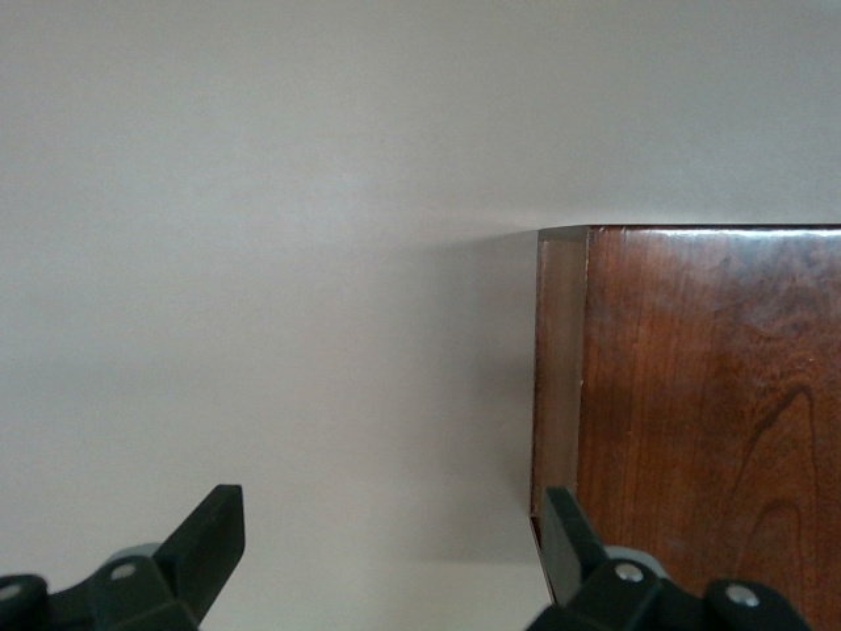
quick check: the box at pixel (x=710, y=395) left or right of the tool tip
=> right
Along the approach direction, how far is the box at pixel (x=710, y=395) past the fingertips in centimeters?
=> 20.5
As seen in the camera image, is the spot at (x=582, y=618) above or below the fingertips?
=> below
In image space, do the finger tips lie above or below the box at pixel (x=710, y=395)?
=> below
